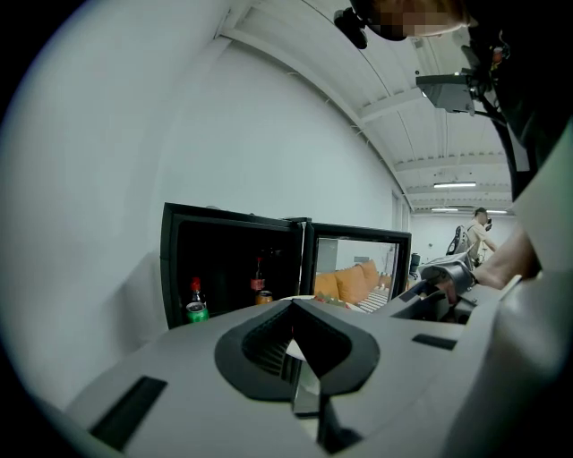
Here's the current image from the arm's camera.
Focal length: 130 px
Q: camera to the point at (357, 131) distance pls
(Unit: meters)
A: Depth: 1.716 meters.
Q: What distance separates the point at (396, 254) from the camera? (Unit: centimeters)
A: Somewhere near 39.9 centimeters.
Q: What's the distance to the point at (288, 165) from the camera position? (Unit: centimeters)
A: Looks like 97.7 centimeters.
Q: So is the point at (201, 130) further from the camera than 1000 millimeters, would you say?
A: No.
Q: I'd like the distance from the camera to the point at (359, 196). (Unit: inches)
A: It's 65.6 inches away.
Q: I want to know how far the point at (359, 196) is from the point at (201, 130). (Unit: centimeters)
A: Best guess: 181.1 centimeters.
